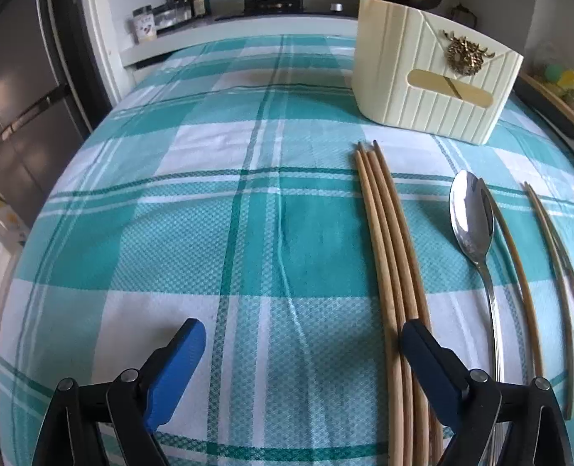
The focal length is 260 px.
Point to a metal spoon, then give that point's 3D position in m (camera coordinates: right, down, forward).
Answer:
[472,222], at (0.121, -0.009, 0.137)

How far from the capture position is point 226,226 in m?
0.15

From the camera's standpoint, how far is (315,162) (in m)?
0.19

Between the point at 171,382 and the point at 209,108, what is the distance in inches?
10.39

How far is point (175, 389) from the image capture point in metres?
0.08

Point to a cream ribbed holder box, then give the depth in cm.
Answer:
[432, 70], 16.5 cm

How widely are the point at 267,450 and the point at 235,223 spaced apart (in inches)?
4.98

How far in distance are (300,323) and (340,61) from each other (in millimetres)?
420

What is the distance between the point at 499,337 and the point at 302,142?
20.2 cm

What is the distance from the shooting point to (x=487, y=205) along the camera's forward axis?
137 millimetres

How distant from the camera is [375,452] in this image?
7.8cm

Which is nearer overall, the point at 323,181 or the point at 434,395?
the point at 434,395

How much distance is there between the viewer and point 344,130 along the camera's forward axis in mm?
216

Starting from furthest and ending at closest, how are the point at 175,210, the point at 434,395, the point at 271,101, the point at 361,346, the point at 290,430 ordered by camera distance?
the point at 271,101 > the point at 175,210 > the point at 361,346 > the point at 290,430 > the point at 434,395

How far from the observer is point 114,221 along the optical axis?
0.16 meters

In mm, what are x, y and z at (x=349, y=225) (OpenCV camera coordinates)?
(38, -5, 153)

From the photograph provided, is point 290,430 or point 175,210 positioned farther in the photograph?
point 175,210

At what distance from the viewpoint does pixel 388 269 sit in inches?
5.16

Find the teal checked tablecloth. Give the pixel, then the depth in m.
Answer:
(204, 226), 0.155 m

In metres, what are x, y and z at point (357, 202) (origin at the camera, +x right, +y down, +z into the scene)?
(0.046, -0.021, 0.164)
